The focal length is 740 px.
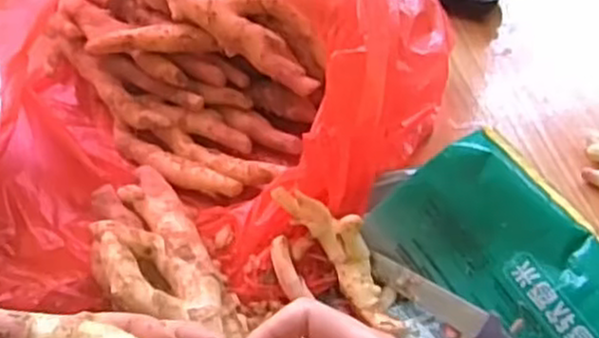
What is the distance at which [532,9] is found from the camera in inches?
27.94

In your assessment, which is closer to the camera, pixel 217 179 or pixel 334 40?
pixel 334 40

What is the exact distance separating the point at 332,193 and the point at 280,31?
0.142m

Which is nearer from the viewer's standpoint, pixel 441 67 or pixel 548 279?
pixel 548 279

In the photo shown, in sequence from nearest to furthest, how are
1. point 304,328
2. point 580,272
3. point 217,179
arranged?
1. point 304,328
2. point 580,272
3. point 217,179

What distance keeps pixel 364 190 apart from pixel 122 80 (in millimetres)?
209

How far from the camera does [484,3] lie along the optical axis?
2.046 ft

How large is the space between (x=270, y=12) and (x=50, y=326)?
29.3cm

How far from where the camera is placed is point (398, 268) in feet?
1.523

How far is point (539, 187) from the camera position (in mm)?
455

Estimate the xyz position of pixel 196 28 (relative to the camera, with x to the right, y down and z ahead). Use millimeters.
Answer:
(-72, -98, 531)

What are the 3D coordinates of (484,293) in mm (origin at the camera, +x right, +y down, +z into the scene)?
(115, 78, 454)

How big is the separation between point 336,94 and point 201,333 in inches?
6.84

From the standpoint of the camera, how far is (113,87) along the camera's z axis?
543mm

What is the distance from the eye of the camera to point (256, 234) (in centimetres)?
47.3

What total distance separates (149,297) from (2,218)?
14.1 cm

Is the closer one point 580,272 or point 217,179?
point 580,272

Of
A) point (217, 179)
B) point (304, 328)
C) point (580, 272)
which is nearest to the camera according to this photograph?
point (304, 328)

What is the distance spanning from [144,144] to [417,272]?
0.214m

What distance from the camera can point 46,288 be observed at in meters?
0.451

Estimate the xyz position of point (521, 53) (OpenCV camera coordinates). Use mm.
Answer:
(211, -109, 709)

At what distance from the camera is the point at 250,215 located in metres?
0.477

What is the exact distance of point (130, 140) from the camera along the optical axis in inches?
21.28
